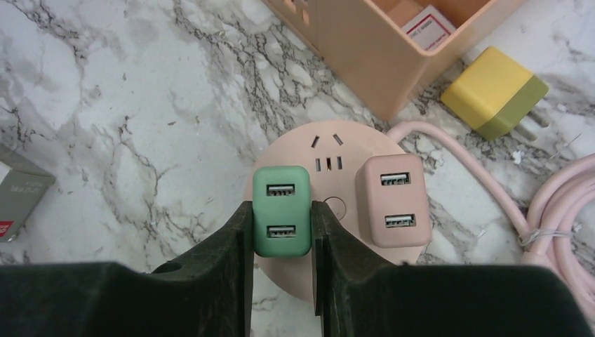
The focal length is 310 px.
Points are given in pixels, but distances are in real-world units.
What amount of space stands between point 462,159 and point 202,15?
0.219 meters

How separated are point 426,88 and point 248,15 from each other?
0.143 metres

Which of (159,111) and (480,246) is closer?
(480,246)

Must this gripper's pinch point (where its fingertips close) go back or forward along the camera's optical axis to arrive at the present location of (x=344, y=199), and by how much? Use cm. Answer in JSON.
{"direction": "forward", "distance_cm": 2.1}

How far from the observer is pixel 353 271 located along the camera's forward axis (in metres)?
0.067

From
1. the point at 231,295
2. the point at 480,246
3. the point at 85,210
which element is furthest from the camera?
the point at 85,210

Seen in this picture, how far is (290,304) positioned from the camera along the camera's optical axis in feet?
0.646

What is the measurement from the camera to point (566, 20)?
0.214 m

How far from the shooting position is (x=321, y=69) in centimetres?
22.1

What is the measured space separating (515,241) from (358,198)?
117 millimetres

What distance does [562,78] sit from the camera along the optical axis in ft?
0.681

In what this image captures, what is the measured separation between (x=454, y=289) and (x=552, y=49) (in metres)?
0.259

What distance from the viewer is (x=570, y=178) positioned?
7.16 inches

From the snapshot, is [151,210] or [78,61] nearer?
[151,210]

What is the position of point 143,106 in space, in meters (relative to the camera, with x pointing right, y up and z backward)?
(-0.117, 0.048, -0.226)

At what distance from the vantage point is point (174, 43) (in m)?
0.233

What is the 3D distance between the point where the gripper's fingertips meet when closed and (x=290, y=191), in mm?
17

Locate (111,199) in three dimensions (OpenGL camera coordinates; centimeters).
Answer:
(-13.5, -2.1, -21.7)

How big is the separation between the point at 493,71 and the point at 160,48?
0.234 m

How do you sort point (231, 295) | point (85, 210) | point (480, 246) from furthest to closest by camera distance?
point (85, 210) > point (480, 246) > point (231, 295)

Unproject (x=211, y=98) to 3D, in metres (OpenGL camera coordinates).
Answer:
(-0.065, 0.053, -0.223)

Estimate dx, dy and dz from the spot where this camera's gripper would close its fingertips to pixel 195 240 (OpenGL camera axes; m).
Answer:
(-0.065, -0.030, -0.059)

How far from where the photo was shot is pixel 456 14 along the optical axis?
0.198 meters

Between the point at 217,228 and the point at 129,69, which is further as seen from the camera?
the point at 129,69

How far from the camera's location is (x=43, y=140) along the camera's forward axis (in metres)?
0.228

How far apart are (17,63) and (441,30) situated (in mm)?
322

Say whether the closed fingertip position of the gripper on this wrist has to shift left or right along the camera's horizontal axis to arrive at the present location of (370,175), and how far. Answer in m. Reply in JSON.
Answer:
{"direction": "right", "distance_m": 0.039}
